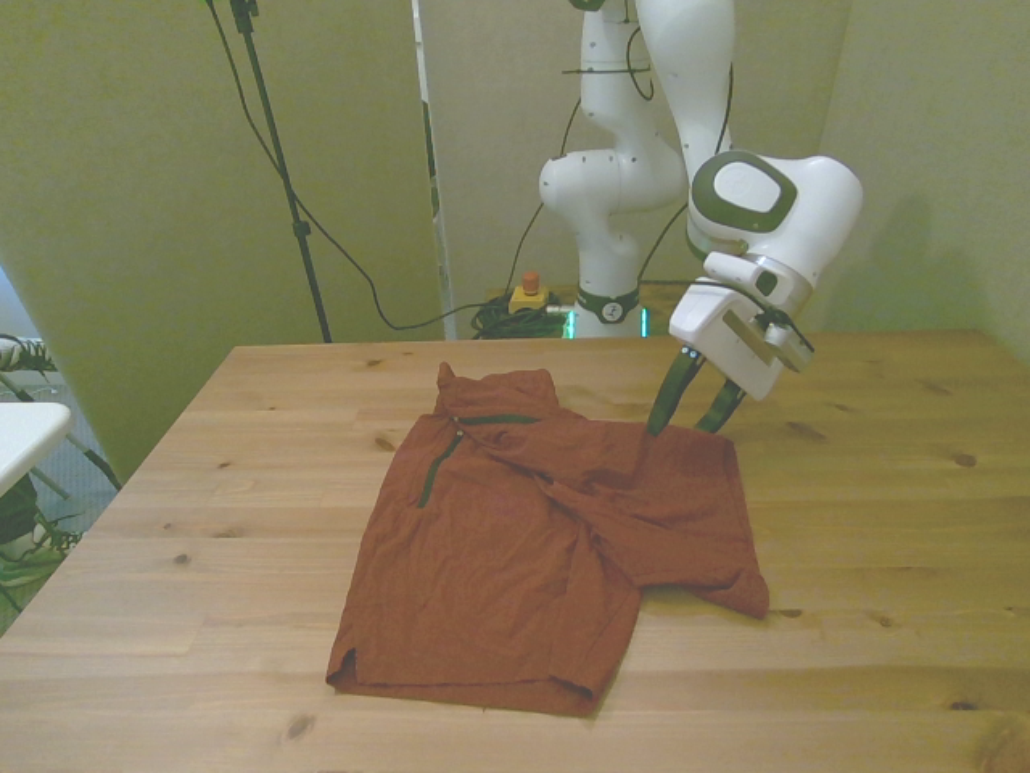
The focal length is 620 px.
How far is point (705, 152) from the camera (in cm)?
79.5
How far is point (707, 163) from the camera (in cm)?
68.6
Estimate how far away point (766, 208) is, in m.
0.65
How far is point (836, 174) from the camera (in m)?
0.65
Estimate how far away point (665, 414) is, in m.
0.67
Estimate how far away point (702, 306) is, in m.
0.63
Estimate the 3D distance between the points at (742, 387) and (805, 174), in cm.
24.0
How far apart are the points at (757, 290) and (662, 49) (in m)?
0.32
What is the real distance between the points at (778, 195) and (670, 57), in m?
0.22
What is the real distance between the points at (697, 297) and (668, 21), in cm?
32.9
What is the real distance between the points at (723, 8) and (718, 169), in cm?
19.2
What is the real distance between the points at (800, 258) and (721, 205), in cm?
9.9
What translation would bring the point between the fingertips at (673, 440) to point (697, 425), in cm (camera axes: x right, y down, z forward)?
3.6, -1.5, 3.0
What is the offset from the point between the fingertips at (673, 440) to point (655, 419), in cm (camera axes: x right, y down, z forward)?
-2.8, -2.6, -3.3
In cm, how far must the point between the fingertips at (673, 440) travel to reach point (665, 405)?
6.0
